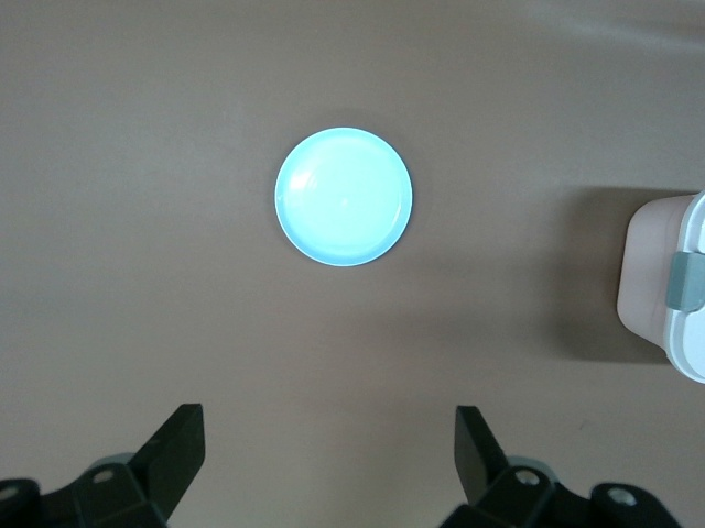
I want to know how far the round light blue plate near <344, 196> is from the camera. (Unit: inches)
23.2 in
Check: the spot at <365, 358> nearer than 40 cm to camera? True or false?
false
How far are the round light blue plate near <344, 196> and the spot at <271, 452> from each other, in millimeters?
399 mm
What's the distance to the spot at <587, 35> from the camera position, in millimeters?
572 mm
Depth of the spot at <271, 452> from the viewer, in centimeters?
64.5 cm
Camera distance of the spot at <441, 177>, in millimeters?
594 mm
